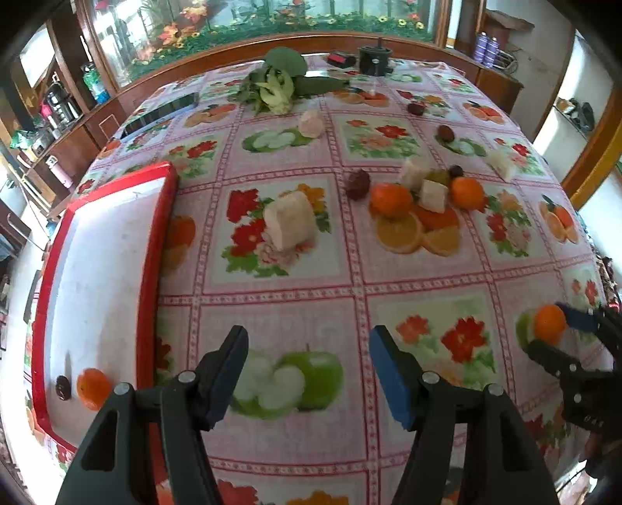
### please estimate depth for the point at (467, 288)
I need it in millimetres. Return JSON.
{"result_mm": 162}

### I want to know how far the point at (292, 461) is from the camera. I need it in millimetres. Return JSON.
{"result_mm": 117}

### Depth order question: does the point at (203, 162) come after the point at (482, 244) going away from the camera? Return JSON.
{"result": true}

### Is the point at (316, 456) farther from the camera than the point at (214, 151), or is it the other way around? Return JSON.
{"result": "point at (214, 151)"}

